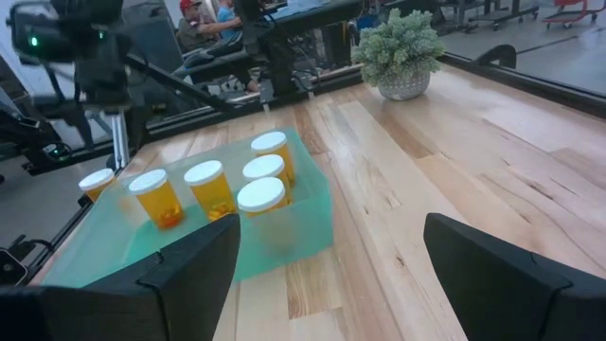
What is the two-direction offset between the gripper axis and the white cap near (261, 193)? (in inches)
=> left by 1.9, down by 2.3
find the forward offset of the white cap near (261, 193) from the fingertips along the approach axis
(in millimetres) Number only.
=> 155
